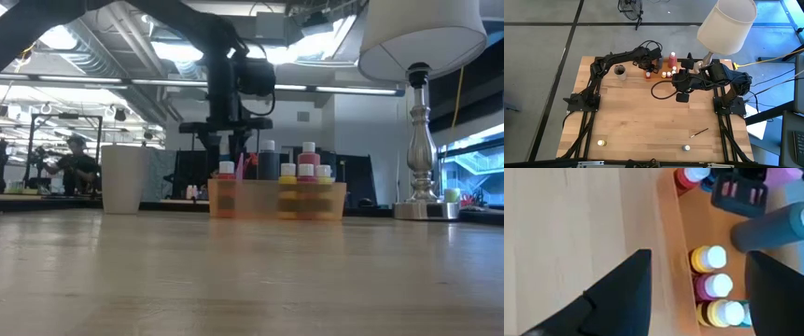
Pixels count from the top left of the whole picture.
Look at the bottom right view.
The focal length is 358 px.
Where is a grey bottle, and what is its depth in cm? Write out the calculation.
Pixel: (781, 224)
Endpoints: (776, 210), (785, 245)
Apparent span = √((785 − 776)² + (245 − 210)²) = 36 px
True span ≈ 4.8 cm
Depth = focal length × true span / apparent span = 358 × 4.8 / 36 = 47.7 cm
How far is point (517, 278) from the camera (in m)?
0.423
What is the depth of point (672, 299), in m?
0.497
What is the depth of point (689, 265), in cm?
45.6
